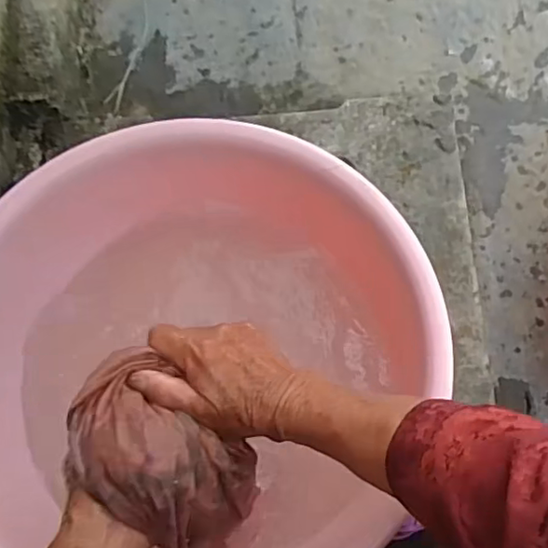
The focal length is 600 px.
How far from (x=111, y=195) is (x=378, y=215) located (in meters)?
0.259

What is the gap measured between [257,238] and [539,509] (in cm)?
40.4

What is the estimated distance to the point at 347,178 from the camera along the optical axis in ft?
1.788

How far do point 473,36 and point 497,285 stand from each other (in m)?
0.356

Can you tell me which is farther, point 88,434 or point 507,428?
point 88,434

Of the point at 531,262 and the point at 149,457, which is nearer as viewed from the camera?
the point at 149,457

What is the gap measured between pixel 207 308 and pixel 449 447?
338mm

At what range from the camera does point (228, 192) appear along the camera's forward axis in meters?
0.620

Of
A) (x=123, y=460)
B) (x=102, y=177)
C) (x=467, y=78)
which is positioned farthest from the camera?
(x=467, y=78)

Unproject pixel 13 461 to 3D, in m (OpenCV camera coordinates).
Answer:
(-0.242, 0.178, 0.551)

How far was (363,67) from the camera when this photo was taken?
33.58 inches

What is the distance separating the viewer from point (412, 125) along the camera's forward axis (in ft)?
2.461

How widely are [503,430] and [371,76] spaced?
2.070ft

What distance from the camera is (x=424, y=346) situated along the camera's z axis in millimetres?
493

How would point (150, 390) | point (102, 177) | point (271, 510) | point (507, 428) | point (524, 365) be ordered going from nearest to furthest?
point (507, 428)
point (150, 390)
point (271, 510)
point (102, 177)
point (524, 365)

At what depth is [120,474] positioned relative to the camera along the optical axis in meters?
0.364

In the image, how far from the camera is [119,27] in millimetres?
905

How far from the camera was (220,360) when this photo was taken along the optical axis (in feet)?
1.350

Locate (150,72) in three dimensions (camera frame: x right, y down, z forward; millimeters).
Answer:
(-161, -258, 872)

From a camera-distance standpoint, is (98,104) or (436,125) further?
(98,104)

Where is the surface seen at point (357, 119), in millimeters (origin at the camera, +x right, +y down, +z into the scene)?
(104, -179, 765)

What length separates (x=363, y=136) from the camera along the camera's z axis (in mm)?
752

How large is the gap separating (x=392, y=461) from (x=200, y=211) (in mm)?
353
